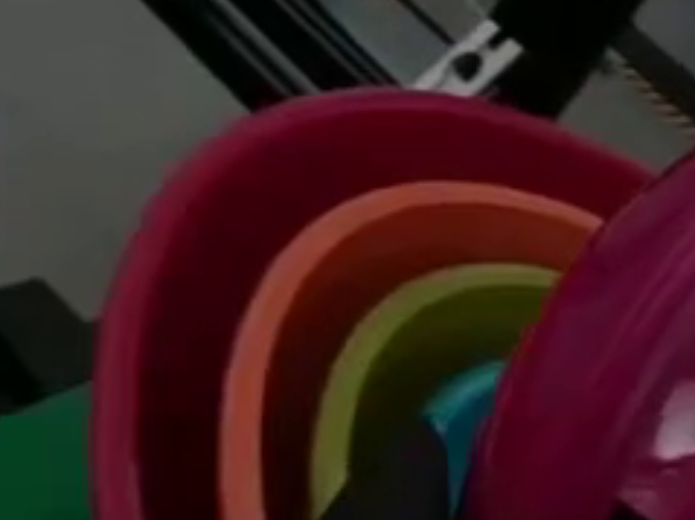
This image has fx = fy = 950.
Query: From the spot at (318, 59), how far is the spot at (426, 321) (inches)? Leave out the unit.
Result: 10.3
Query: How far is the spot at (318, 59) from where the picture was taken (inches)? Leave out the unit.
Result: 18.4
Query: Next, the distance between the spot at (661, 489) and the spot at (583, 431). Measure in inches. Leave out the unit.
Result: 2.3
Query: Can you estimate how far the spot at (53, 332) is from the spot at (673, 466) (inches)? Leave out the unit.
Result: 8.5
Query: nearer the camera? the spot at (661, 489) or the spot at (426, 321)
Result: spot at (661, 489)
Query: How far into the scene is the spot at (53, 332), counting from the camera (inches)? Leave out the unit.
Result: 11.5
